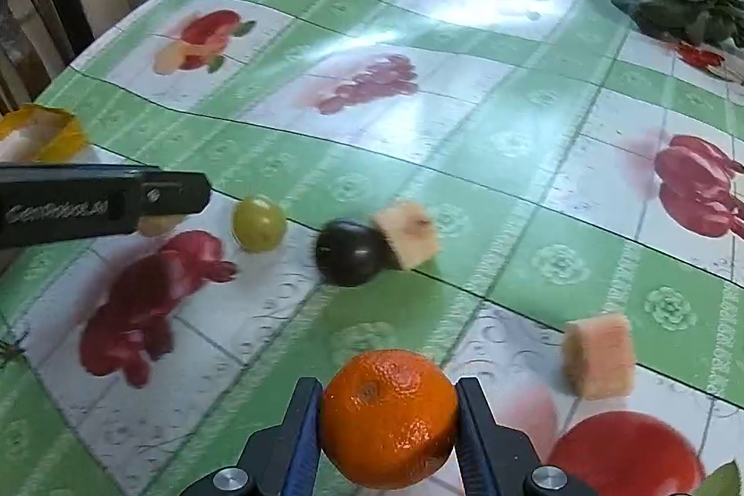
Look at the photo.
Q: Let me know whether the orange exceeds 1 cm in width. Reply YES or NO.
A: YES
